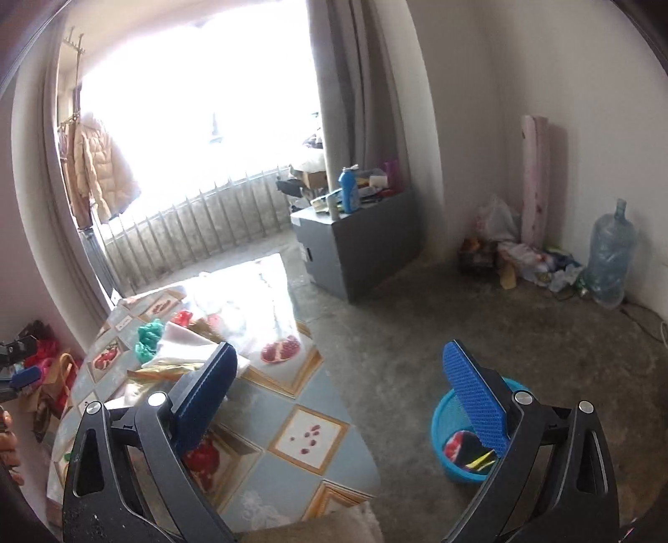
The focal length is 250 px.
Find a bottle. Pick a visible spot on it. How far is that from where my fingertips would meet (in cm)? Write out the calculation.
Where the fingertips would meet: pixel (345, 344), depth ≈ 12.9 cm
Bottle: pixel (349, 181), depth ≈ 99.3 cm
Ahead = object depth - fingertip depth = 99.3 - 12.9 = 86.4 cm
Right of the fingertips ≈ 2.5 cm
Down from the fingertips ≈ -41.5 cm
Straight-line distance = sqrt(ahead^2 + right^2 + down^2) = sqrt(86.4^2 + 2.5^2 + (-41.5)^2) = 95.9 cm
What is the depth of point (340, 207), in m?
1.050
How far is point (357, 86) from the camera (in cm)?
110.0
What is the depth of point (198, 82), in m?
1.527
